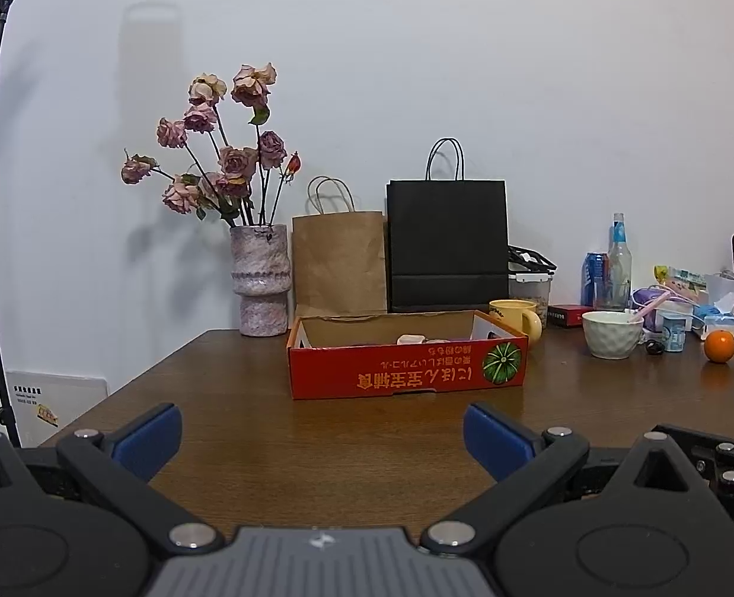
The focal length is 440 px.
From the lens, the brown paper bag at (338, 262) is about 37.9 inches away.
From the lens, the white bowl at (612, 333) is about 26.2 inches away.
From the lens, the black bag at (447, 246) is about 36.0 inches away.
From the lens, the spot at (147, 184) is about 39.3 inches away.
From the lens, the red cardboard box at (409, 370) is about 22.5 inches away.
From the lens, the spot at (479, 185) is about 35.4 inches away.
